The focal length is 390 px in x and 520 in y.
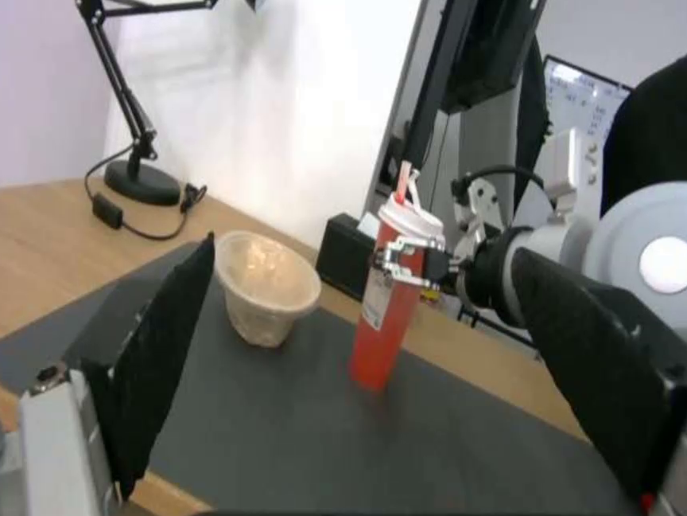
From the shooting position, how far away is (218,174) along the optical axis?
3.143 feet

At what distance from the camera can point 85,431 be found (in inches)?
2.79

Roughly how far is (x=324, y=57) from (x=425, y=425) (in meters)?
0.65

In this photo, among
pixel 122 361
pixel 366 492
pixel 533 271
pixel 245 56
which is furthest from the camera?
pixel 245 56

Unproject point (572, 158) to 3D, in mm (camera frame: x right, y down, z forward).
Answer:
(183, -59, 310)

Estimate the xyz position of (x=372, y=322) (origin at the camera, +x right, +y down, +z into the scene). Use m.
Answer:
(0.037, 0.063, 0.500)

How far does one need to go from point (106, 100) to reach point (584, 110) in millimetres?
2857

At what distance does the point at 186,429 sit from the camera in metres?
0.34

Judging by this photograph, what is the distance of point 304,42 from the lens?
885 mm

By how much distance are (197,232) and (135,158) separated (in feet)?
0.62

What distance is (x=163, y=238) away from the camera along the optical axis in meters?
0.64

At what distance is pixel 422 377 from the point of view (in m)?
0.61

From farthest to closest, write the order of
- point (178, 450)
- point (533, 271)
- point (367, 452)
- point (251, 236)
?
1. point (251, 236)
2. point (367, 452)
3. point (178, 450)
4. point (533, 271)

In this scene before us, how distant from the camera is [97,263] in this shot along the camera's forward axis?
0.50 m

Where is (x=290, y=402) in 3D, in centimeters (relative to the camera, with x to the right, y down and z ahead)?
(-6.1, 12.3, 43.3)

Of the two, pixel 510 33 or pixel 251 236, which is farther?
pixel 510 33

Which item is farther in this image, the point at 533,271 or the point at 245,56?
the point at 245,56

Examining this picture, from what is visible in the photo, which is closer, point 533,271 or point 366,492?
point 533,271

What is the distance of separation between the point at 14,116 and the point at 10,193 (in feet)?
1.47

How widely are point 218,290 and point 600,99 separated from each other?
2954mm

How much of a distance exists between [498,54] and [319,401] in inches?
27.65

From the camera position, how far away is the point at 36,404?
6.9 centimetres

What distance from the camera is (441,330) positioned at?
813mm
